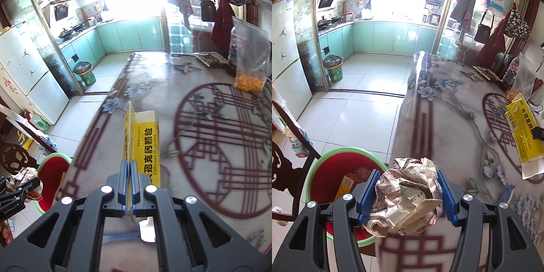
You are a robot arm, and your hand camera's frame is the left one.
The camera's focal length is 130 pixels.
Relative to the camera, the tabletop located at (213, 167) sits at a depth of 23.7 cm.
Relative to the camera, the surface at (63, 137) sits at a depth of 136.2 cm.
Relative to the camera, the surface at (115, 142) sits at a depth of 31.7 cm.
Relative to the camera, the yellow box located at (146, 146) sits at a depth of 15.4 cm.
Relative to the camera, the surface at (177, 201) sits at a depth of 7.7 cm.
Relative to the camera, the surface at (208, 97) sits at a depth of 33.8 cm.
